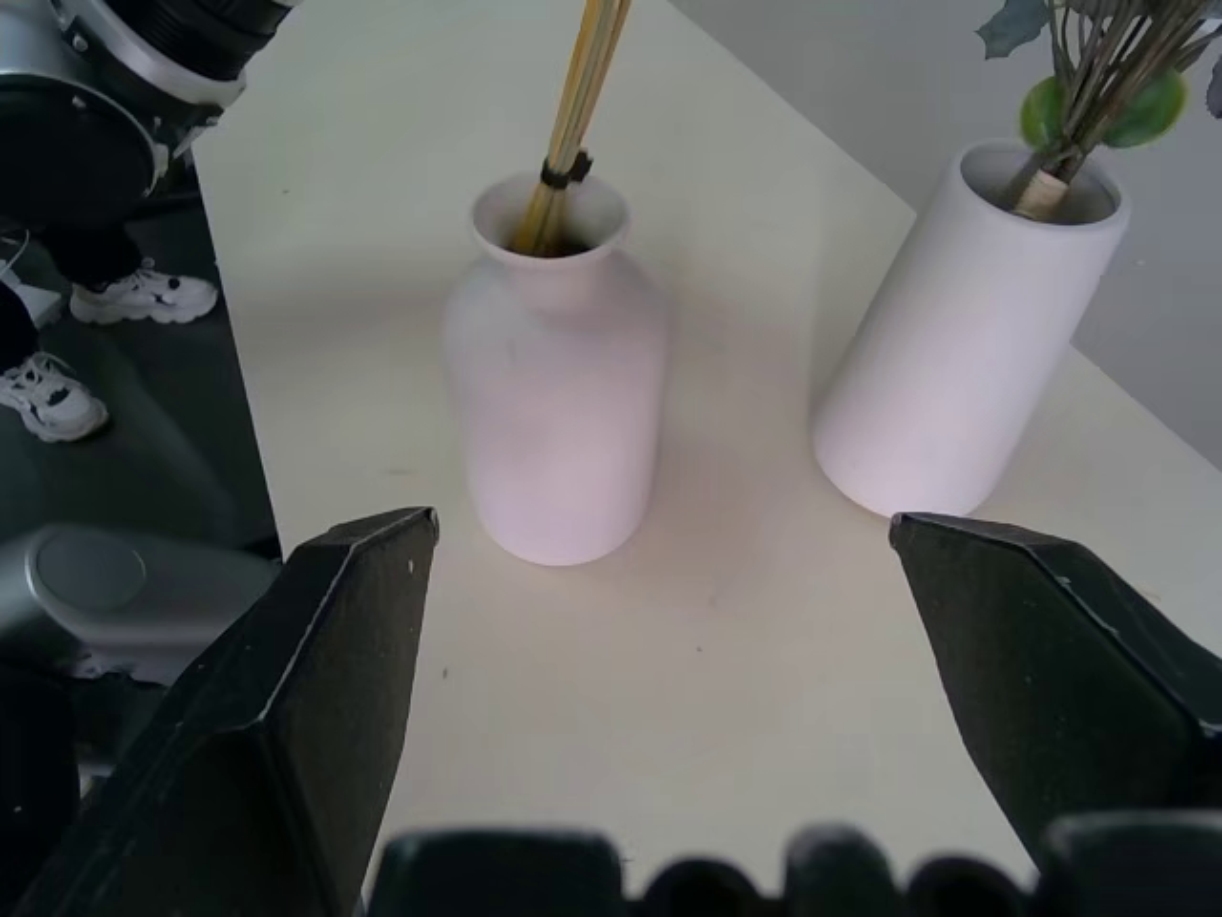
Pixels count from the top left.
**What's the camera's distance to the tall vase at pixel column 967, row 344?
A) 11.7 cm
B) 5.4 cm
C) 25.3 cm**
C)

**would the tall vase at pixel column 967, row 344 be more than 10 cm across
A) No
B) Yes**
A)

